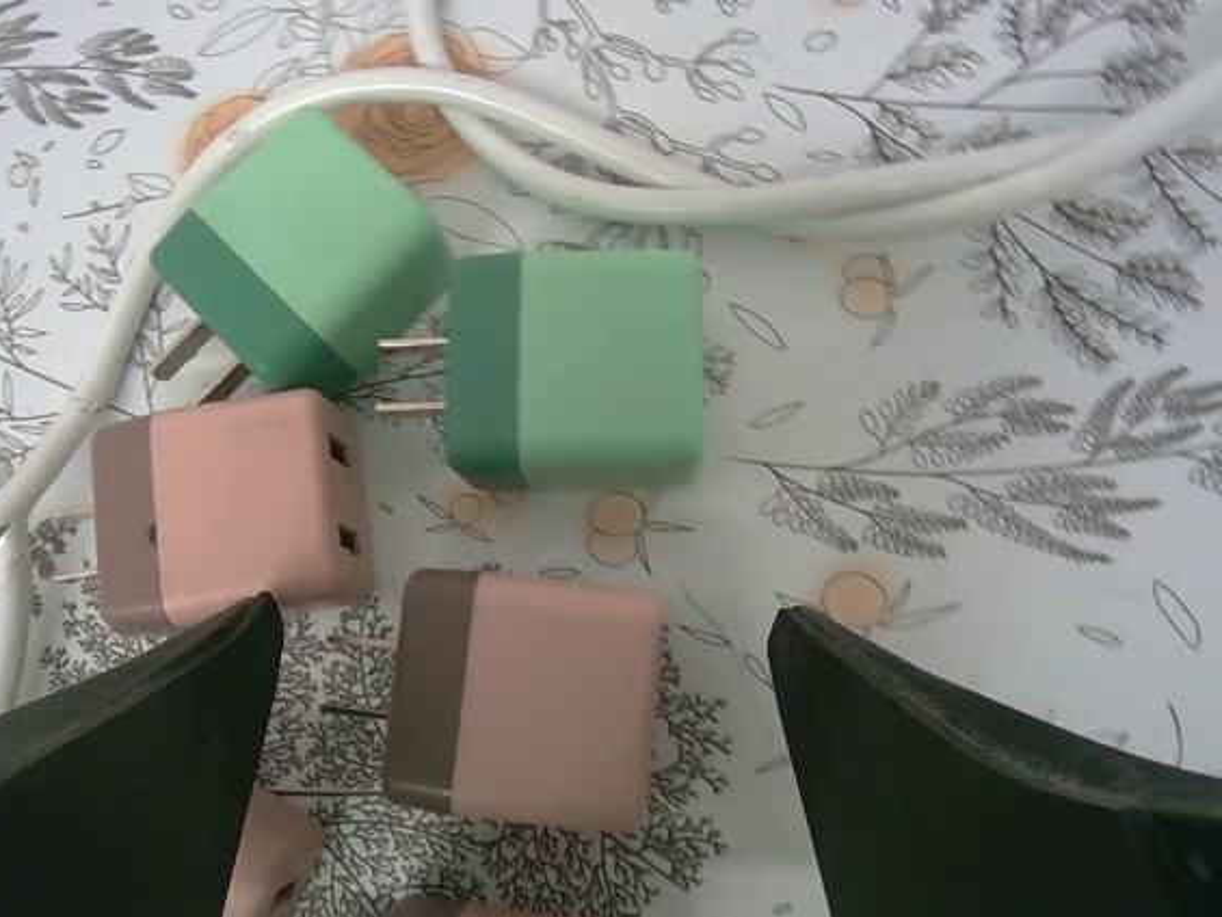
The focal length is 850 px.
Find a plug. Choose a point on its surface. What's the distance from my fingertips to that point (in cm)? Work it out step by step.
Where the fingertips would meet: at (524, 625), depth: about 14.9 cm
Plug: at (306, 258), depth: about 15.9 cm
Forward = object depth - fingertip depth = 15.9 - 14.9 = 1.0 cm
Right of the fingertips: about -4.1 cm
Down from the fingertips: about -6.7 cm
Total distance = sqrt(forward^2 + right^2 + down^2) = sqrt(1.0^2 + (-4.1)^2 + (-6.7)^2) = 7.9 cm
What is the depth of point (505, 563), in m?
0.171
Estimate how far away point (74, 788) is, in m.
0.084
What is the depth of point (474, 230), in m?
0.183
